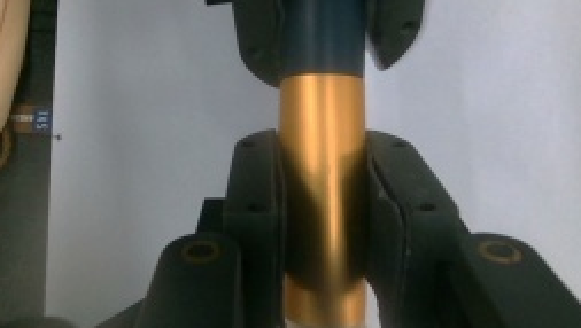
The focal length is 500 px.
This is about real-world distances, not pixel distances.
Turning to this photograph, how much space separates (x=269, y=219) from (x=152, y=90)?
0.344ft

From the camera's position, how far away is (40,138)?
0.746 ft

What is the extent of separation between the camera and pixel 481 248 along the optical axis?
2.65 inches

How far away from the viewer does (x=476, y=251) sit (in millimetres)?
66

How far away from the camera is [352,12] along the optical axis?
0.273 feet

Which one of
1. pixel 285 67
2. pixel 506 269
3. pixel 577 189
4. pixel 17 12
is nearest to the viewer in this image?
pixel 506 269

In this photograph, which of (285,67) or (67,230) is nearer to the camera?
(285,67)

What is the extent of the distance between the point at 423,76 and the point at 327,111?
3.42 inches

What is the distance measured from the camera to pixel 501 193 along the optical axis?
0.156 m

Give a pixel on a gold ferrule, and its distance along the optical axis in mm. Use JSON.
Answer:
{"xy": [318, 177], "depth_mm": 82}

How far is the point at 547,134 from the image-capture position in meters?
0.156

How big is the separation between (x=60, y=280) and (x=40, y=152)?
90 mm

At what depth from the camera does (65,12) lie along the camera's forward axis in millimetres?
162

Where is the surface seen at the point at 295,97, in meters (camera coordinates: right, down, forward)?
(0.001, -0.011, 0.084)

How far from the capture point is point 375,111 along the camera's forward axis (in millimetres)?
158

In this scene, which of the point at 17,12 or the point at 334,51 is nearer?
the point at 334,51

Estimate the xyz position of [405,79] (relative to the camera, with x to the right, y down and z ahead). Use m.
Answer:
(0.036, -0.027, 0.158)
